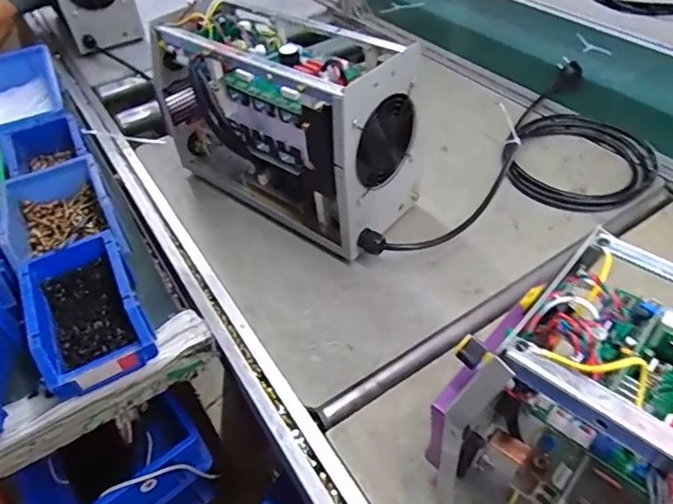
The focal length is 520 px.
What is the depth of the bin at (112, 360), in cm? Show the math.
Edges: (53, 252), (109, 382)
Physical size ≈ 14.8 cm
Size in pixels = √((109 − 53)² + (382 − 252)²) = 142 px
Distance = focal length × physical size / size in pixels = 520 × 14.8 / 142 = 54.2 cm
